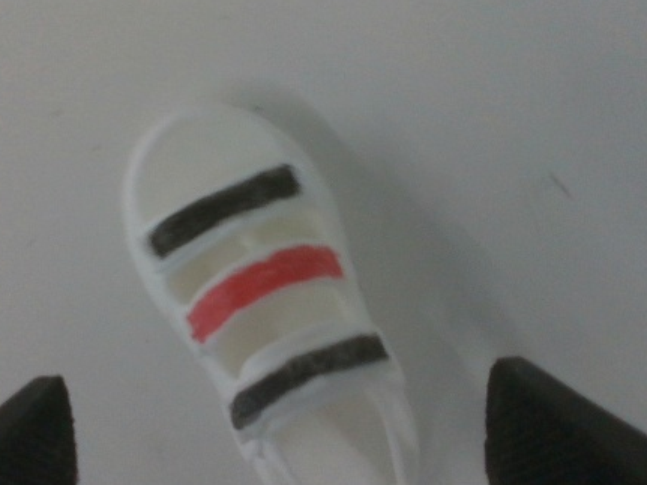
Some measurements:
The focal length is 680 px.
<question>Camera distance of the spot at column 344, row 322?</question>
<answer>0.166 meters</answer>
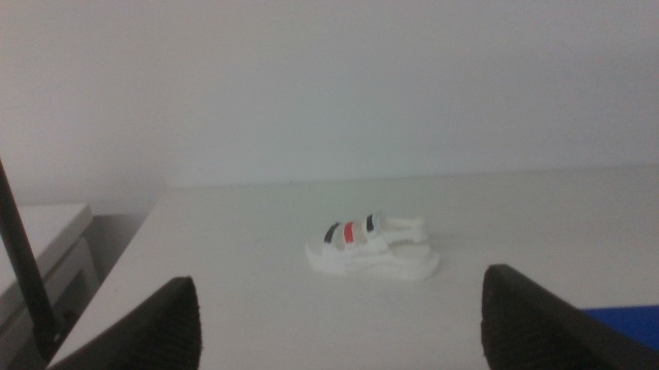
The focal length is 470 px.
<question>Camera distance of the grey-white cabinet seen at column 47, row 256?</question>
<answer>0.519 meters</answer>
